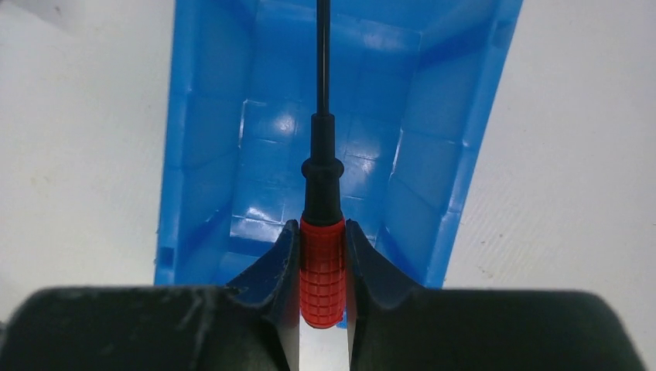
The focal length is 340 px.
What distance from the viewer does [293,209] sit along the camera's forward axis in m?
0.284

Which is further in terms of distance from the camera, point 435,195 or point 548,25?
point 548,25

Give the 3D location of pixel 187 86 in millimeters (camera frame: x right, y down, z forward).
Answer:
(-67, -49, 159)

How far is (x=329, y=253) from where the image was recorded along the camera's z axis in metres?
0.132

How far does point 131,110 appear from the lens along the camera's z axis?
0.864 ft

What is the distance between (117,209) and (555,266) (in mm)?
391

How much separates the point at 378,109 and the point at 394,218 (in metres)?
0.088

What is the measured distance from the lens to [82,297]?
0.035 meters

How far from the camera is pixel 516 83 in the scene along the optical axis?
10.55 inches

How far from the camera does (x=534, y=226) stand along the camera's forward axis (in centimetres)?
29.6

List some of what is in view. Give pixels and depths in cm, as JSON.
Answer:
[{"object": "screwdriver", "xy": [322, 267], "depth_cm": 13.3}]

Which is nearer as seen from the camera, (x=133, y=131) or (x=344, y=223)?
(x=344, y=223)

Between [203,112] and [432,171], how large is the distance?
0.135m

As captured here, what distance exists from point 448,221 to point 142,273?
0.263 m

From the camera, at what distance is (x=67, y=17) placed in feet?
0.814

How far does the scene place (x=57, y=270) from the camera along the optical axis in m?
0.291

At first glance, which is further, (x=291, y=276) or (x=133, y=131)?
(x=133, y=131)

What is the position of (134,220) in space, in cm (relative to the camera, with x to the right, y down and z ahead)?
(-16.5, 2.7, 28.3)
